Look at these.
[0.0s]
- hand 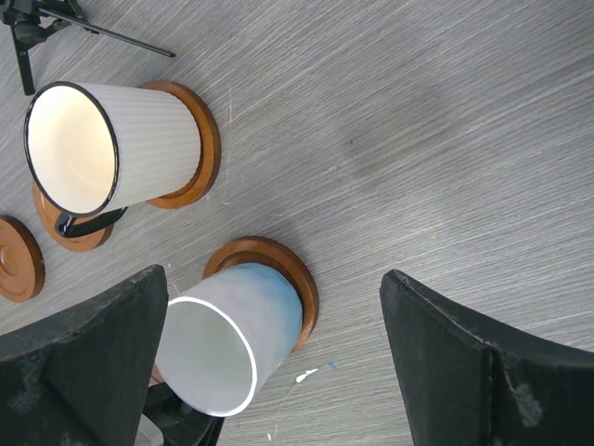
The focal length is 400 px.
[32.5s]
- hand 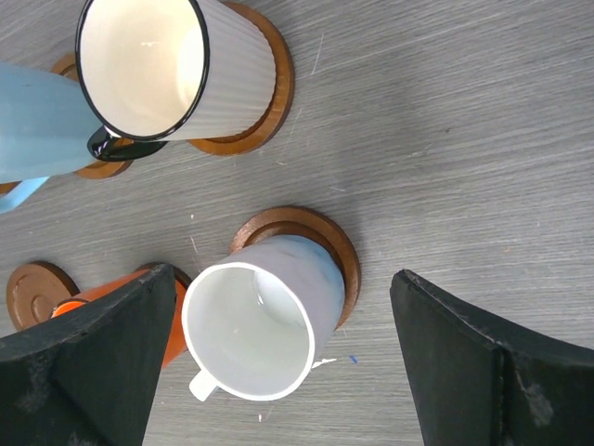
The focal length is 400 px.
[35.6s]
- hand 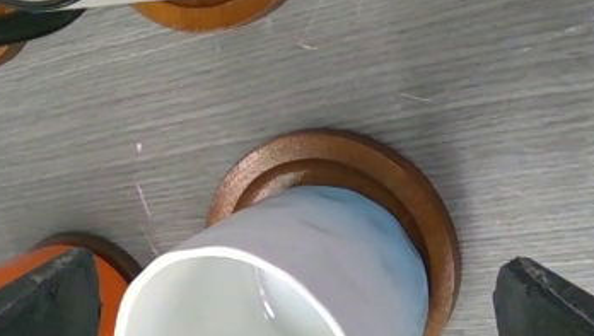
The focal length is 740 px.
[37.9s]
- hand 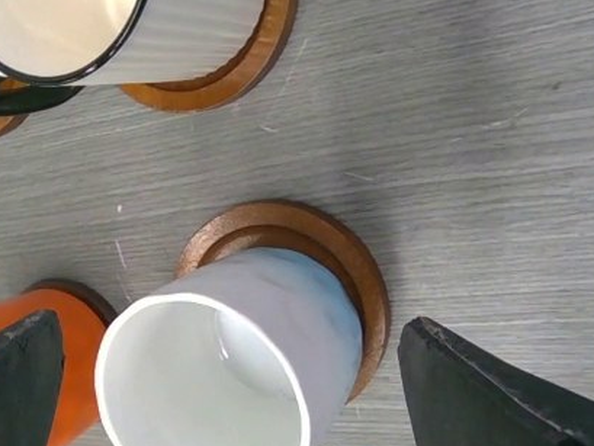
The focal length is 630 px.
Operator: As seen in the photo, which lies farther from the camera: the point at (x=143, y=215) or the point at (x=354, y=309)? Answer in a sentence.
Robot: I think the point at (x=143, y=215).
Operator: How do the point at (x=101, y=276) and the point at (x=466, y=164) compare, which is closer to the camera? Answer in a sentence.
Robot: Pretty sure it's the point at (x=466, y=164).
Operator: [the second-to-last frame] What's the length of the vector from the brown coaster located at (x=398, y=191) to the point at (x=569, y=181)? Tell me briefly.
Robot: roughly 2.4 inches
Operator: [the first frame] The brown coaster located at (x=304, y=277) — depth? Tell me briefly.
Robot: Close to 12.6 inches.
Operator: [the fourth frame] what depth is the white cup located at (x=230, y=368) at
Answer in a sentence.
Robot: The white cup located at (x=230, y=368) sits about 12.2 inches away.
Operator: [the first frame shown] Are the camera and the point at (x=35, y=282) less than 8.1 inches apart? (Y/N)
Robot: N
